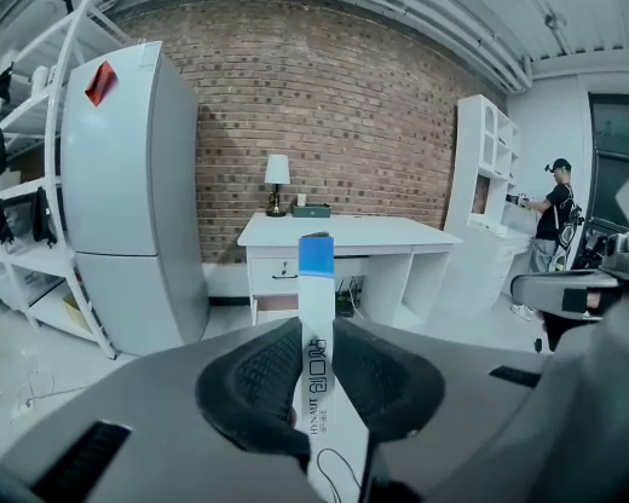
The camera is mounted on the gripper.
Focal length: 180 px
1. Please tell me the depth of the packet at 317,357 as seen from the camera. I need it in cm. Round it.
11
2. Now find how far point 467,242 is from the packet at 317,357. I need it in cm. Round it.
198
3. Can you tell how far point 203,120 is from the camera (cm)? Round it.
94
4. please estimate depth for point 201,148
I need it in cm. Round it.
101
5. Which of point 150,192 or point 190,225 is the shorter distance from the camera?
point 150,192
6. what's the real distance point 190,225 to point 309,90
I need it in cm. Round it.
126
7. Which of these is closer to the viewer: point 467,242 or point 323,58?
point 323,58
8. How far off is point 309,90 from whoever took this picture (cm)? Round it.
101
